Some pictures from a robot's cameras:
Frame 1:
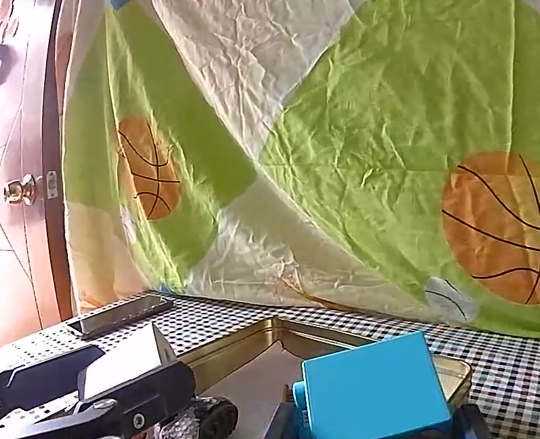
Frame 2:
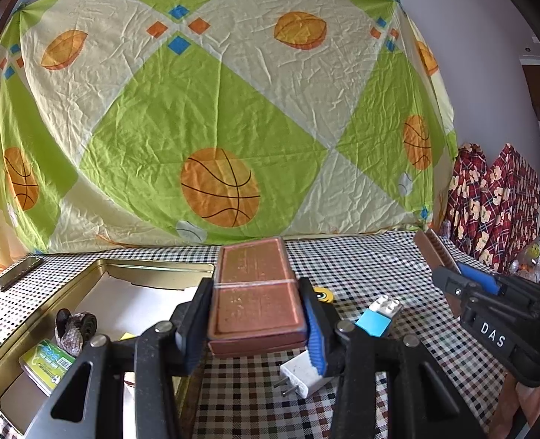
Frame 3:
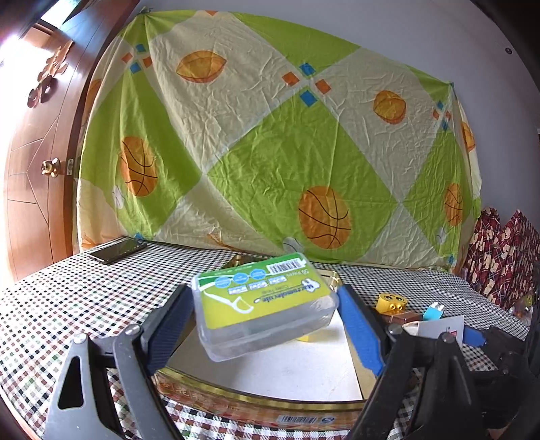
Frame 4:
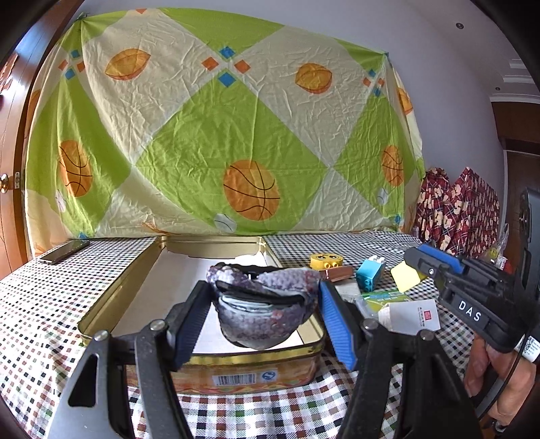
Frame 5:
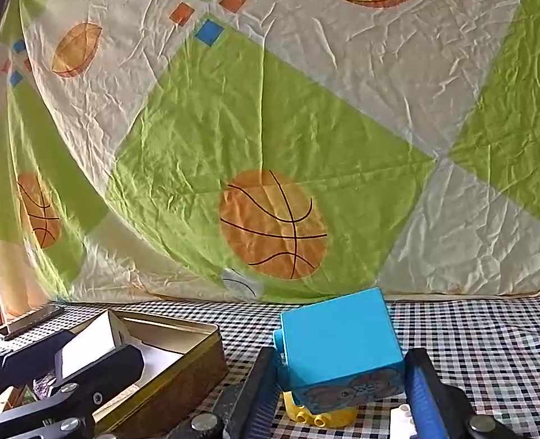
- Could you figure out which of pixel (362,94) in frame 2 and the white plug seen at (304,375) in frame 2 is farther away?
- pixel (362,94) in frame 2
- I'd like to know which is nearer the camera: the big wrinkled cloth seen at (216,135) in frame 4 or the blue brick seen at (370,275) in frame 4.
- the blue brick
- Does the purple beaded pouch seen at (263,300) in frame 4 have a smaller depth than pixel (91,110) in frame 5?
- yes
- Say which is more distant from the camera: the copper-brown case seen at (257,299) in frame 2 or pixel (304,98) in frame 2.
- pixel (304,98) in frame 2
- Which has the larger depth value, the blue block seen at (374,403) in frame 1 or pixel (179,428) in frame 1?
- pixel (179,428) in frame 1
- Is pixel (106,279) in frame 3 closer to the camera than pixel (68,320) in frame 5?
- yes
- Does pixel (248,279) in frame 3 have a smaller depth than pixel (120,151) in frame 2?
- yes
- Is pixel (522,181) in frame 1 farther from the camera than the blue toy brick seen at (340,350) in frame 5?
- yes
